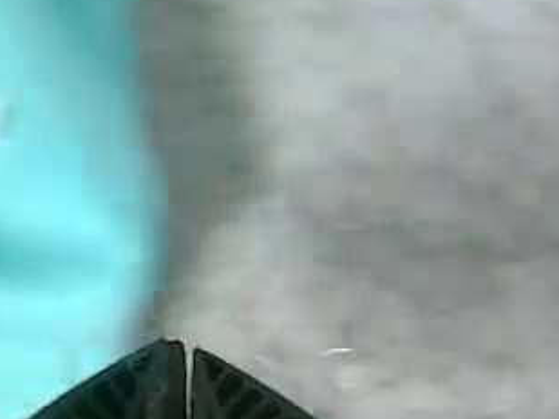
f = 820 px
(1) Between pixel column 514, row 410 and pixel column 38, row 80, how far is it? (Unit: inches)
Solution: 4.8 in
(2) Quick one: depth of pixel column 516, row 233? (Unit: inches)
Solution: 6.6 in
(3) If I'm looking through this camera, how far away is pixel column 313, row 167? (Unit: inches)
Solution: 6.3 in
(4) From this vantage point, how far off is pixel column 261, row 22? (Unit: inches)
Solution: 5.8 in
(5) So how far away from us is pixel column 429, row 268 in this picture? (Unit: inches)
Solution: 6.6 in
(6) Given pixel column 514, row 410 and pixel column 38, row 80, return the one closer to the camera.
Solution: Pixel column 38, row 80
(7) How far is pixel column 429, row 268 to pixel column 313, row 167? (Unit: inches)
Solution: 1.3 in
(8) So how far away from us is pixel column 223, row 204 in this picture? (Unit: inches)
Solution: 6.3 in
